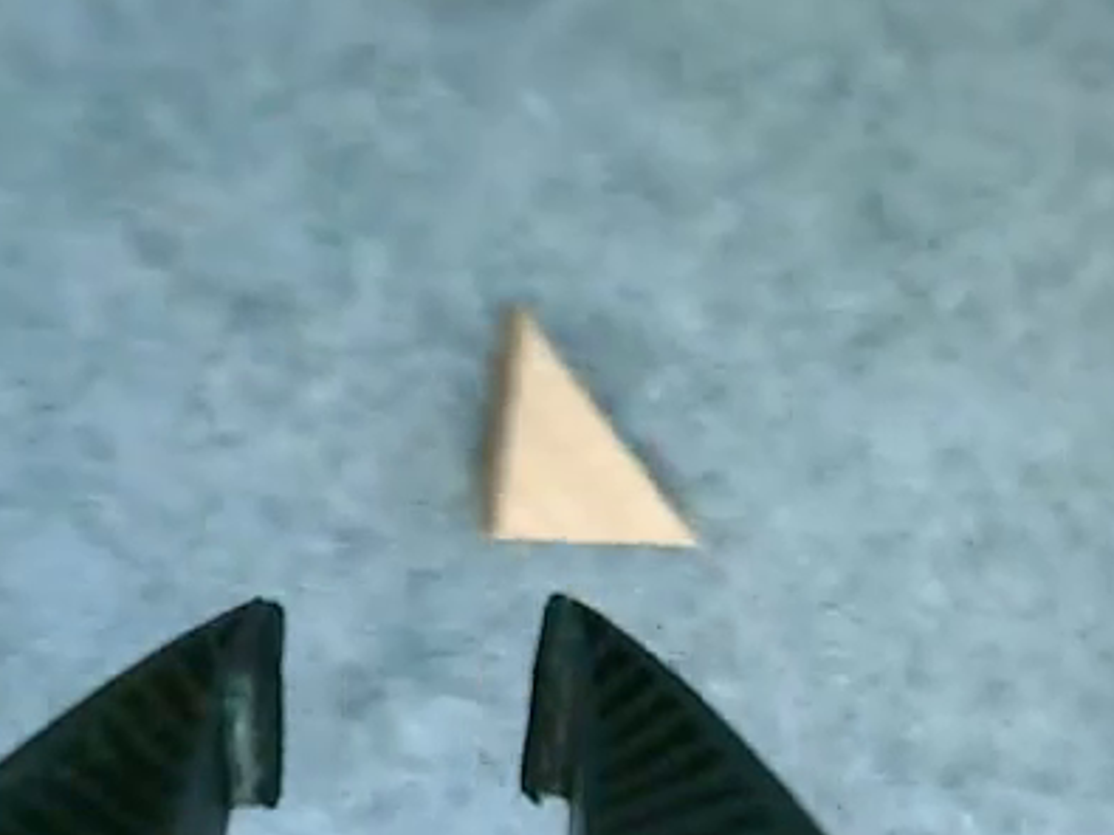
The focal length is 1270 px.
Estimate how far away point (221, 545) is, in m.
0.200
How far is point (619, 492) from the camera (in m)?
0.193
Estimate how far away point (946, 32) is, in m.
0.183
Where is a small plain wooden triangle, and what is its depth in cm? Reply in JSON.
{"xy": [571, 486], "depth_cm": 19.2}
